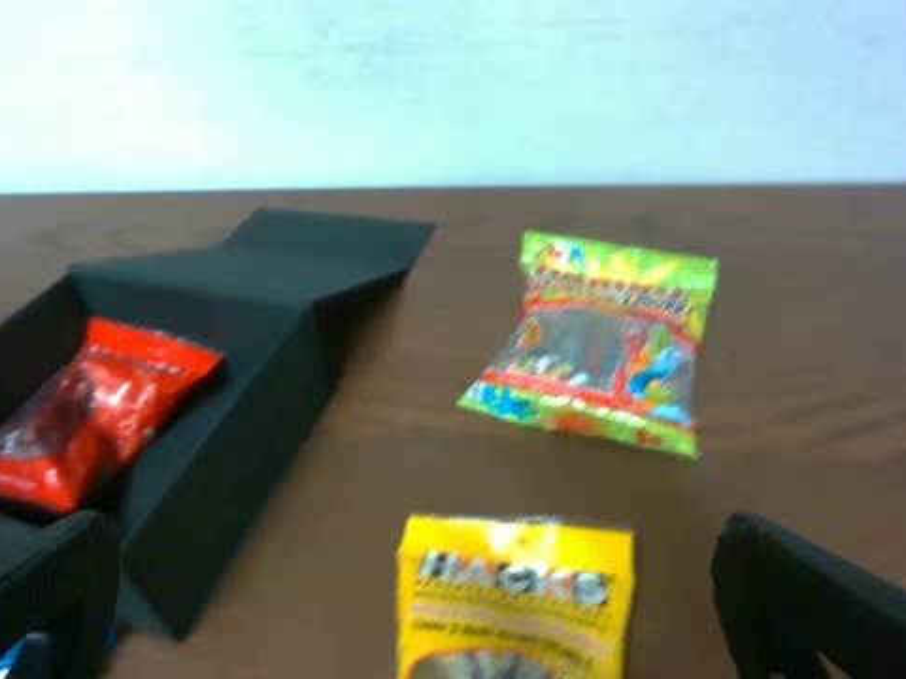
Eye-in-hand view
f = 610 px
If I pad the canvas so the red snack packet located at (82, 427) ends up centred, which side needs no padding, left or right?
=> right
Moving rightward in the image from the yellow sweet packet located at (514, 585), is the gripper heading away from or toward the red snack packet located at (82, 427)?
=> away from
Relative to the yellow sweet packet located at (514, 585), is a leftward gripper move in the camera view a move toward or away from it?
=> away from
Suppose the wrist-camera picture is spun 180 degrees. Of the yellow sweet packet located at (514, 585) or the red snack packet located at (82, 427), which ends up closer to the image's bottom?
=> the red snack packet
